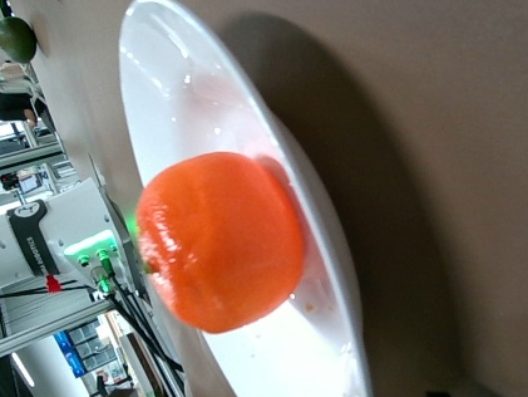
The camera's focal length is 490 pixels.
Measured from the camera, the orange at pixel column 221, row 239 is 6.8 inches away.
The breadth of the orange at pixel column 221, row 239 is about 2.5 inches.
